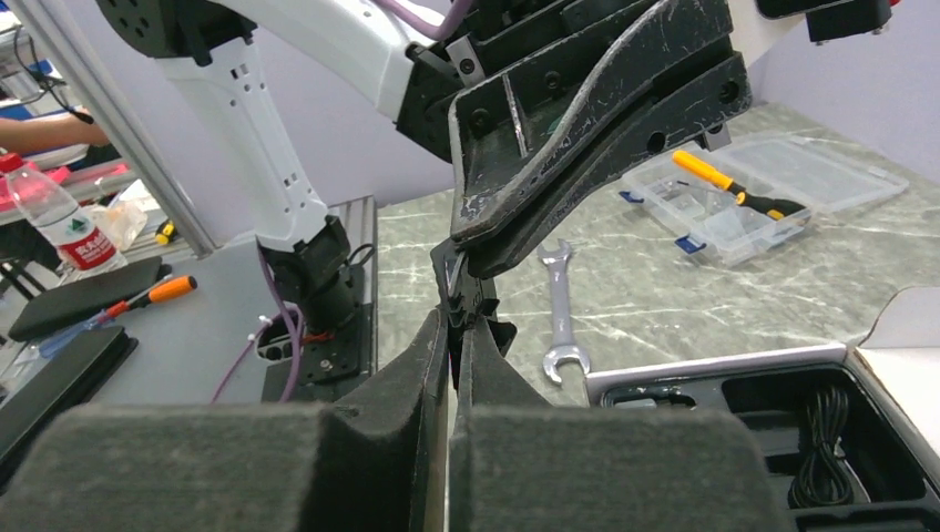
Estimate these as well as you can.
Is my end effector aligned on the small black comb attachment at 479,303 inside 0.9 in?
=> Yep.
